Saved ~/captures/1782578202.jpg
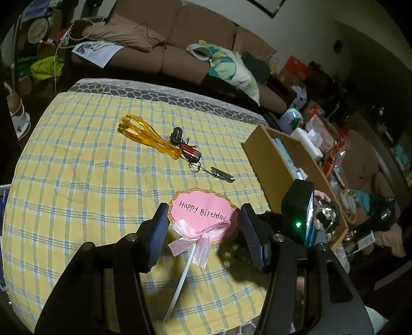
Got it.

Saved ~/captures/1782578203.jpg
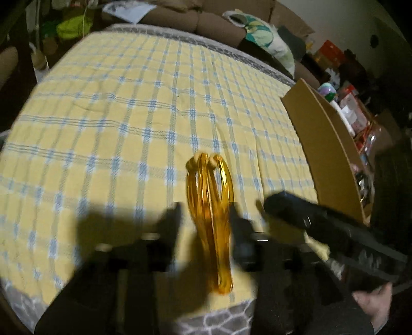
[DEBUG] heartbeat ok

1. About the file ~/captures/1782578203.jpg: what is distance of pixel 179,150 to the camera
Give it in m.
around 0.177 m
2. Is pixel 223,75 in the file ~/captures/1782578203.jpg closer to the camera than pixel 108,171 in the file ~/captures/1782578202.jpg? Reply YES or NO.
NO
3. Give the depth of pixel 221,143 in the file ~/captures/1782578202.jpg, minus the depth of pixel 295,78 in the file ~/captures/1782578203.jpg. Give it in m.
-0.588 m
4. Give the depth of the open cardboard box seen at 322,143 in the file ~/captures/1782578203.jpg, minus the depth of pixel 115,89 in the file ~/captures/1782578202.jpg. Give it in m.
-0.117 m
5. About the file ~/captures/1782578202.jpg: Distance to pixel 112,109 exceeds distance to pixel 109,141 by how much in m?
around 0.054 m
